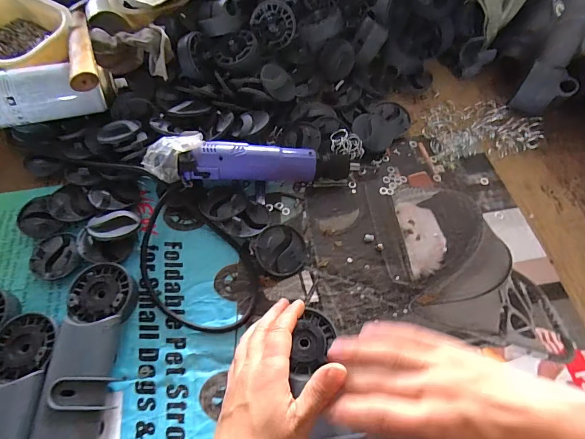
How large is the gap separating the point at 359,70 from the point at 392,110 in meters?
0.079

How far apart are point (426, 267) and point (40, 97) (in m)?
0.514

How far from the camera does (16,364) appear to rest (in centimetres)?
32.3

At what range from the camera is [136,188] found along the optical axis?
42.9 centimetres

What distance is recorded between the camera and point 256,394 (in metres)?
0.264

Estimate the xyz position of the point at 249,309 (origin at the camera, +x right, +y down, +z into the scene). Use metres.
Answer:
(-0.046, 0.096, 0.368)

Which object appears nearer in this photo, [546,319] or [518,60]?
[546,319]

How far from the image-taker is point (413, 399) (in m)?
0.244

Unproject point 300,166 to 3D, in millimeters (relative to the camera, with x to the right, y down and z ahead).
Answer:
(9, -65, 425)

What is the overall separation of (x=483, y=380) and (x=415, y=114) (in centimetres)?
36.8

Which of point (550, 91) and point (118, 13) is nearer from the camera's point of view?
point (550, 91)

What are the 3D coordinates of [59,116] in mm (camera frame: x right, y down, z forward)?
(-309, -136, 445)

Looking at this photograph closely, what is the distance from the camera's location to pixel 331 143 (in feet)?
1.475

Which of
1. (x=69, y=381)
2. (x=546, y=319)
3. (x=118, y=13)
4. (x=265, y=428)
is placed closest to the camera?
(x=265, y=428)

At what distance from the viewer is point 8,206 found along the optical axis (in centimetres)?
41.7

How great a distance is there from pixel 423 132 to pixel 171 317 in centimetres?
40.4

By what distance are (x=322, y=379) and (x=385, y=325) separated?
0.223 ft

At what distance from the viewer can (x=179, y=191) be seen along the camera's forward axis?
40.7 centimetres

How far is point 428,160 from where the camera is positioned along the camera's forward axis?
473mm

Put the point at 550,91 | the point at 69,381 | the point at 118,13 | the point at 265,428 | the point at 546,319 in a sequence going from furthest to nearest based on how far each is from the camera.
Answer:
the point at 118,13 > the point at 550,91 > the point at 546,319 > the point at 69,381 > the point at 265,428

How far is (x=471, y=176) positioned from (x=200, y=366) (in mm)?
397

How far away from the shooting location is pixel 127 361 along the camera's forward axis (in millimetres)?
342

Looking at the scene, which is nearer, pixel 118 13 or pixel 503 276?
pixel 503 276
